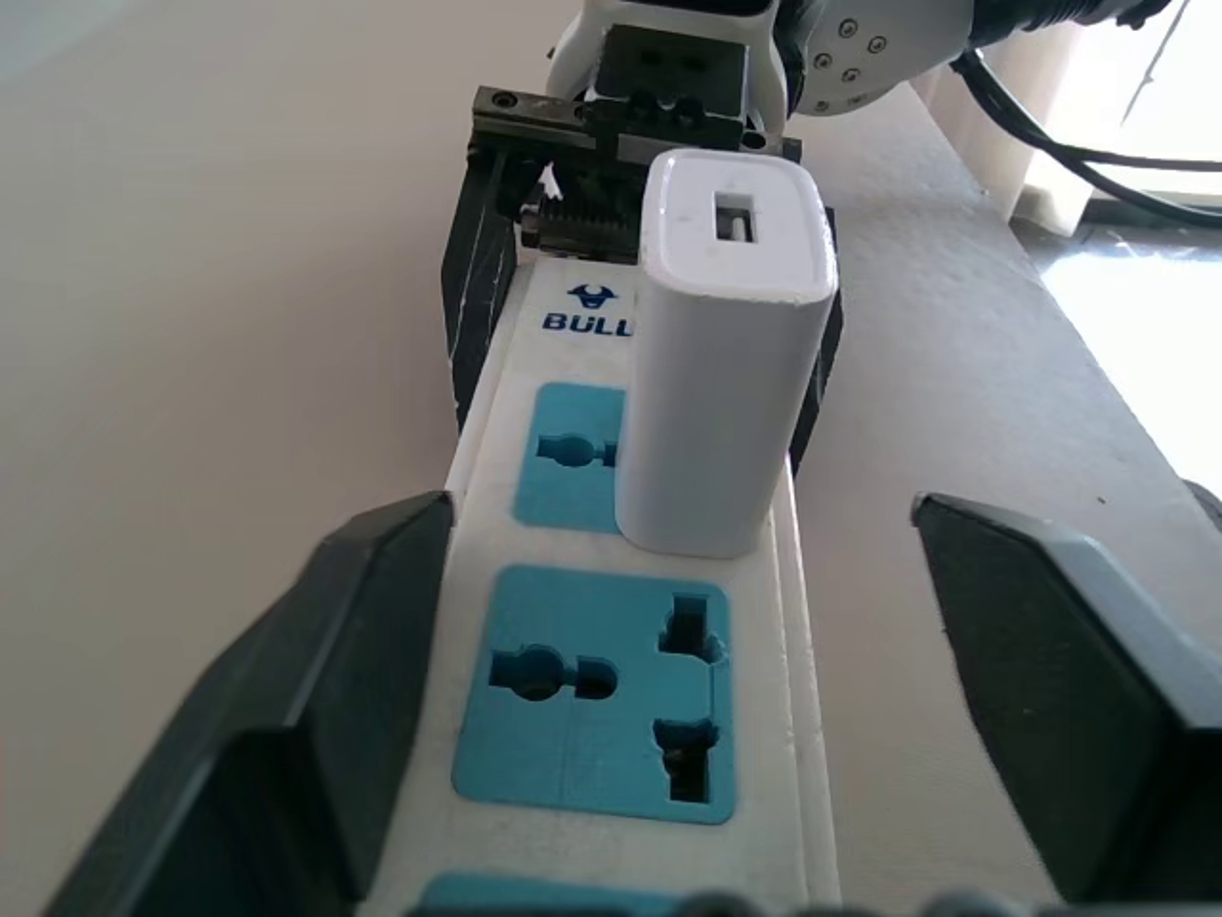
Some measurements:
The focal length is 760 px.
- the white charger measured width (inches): 0.8
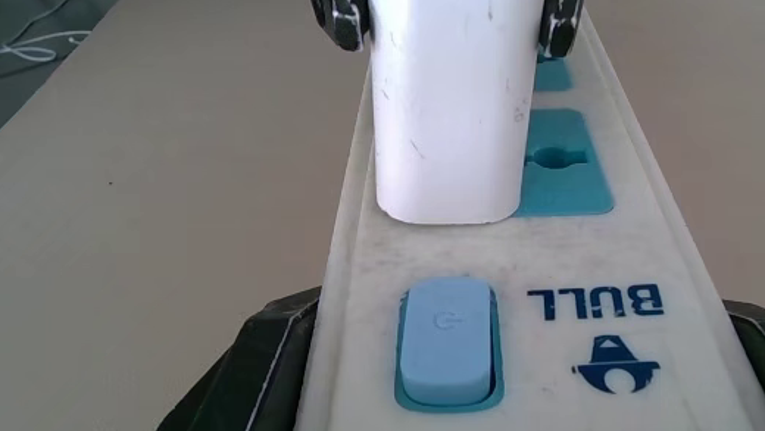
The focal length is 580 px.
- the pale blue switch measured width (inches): 0.4
